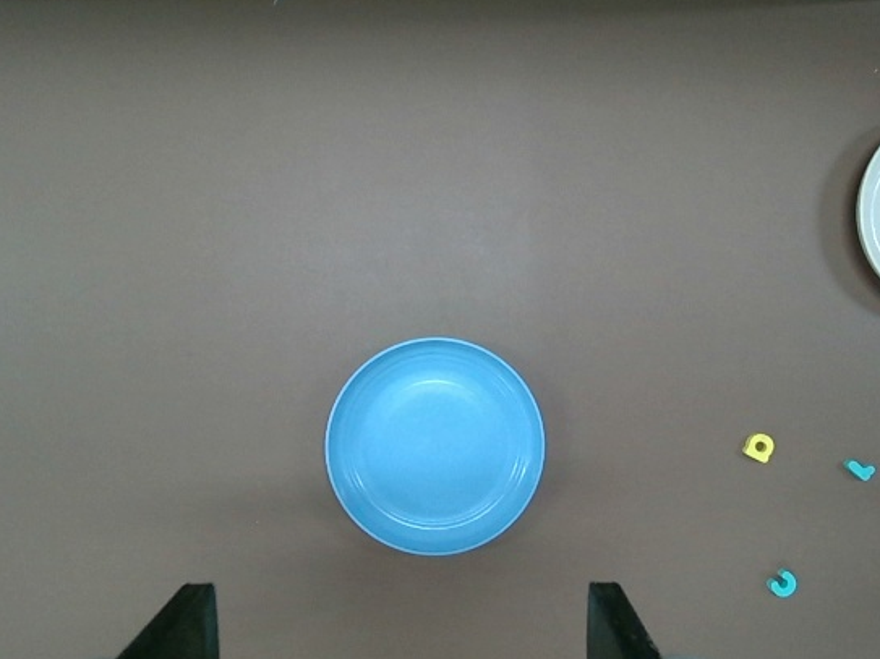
Prompt: Please say distance from gripper finger tip until the blue plate at (433,444). Give it in millimetres.
Response: Around 419 millimetres

